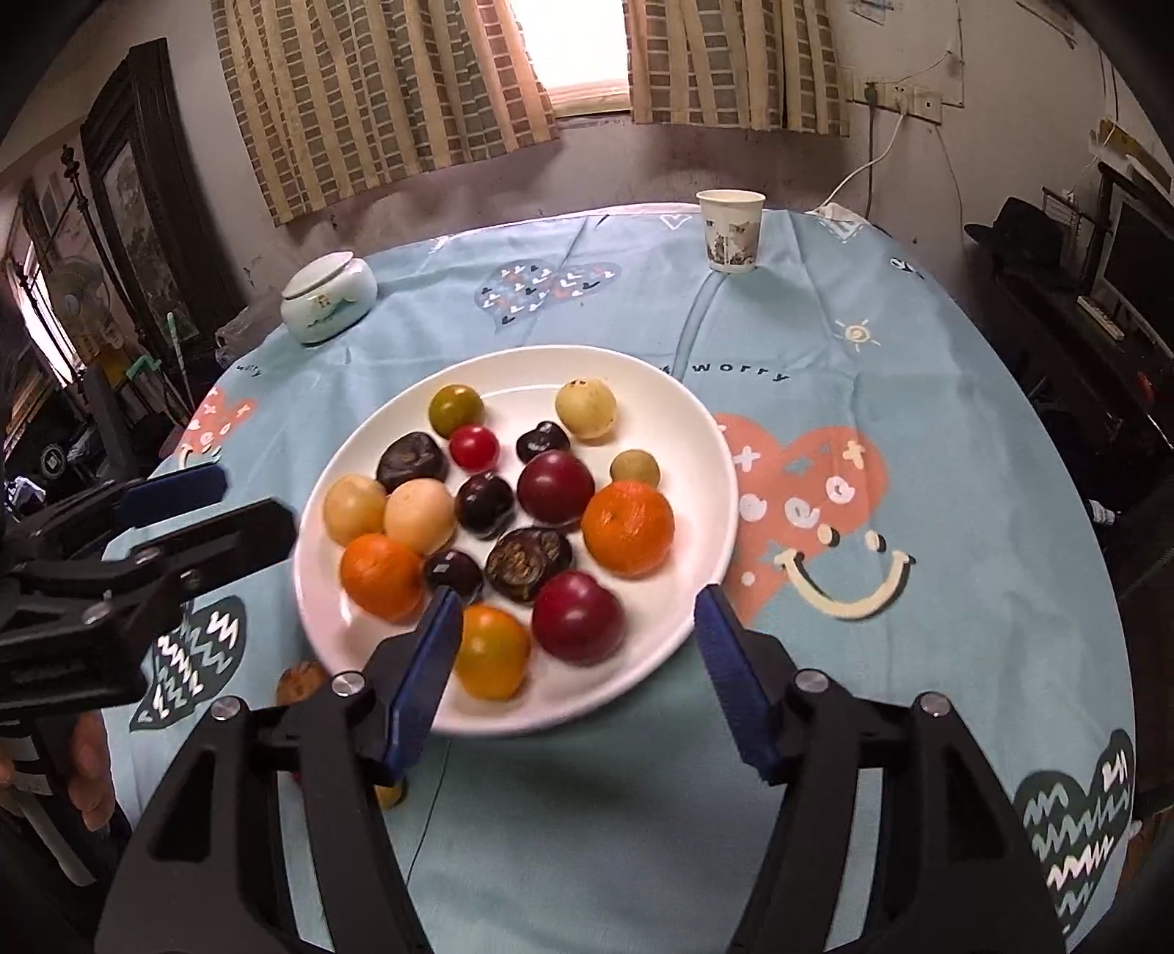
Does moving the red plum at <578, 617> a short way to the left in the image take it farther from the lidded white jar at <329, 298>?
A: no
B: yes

A: no

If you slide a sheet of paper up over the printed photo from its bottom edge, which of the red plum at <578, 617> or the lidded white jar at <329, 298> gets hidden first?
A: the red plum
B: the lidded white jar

A: the red plum

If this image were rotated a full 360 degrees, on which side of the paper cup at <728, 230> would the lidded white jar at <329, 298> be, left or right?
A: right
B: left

B: left

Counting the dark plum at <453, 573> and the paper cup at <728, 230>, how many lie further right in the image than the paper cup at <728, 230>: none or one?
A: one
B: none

B: none

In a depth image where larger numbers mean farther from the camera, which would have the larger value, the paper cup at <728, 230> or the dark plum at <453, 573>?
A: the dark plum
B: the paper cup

B: the paper cup

